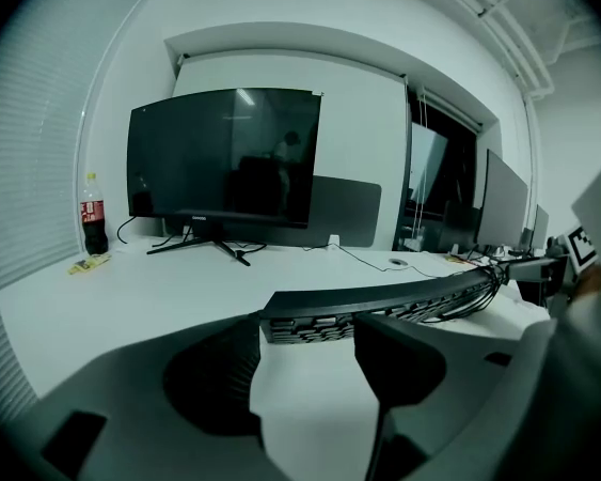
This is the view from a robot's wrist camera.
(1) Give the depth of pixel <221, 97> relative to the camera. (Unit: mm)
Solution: 319 millimeters
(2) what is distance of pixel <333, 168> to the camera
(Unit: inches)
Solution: 27.5 inches
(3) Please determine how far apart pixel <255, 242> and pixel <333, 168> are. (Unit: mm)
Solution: 481 millimeters
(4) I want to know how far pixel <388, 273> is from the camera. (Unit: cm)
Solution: 41.5 centimeters
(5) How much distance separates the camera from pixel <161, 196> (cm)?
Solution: 40.5 centimeters
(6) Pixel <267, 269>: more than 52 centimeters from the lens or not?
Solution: no
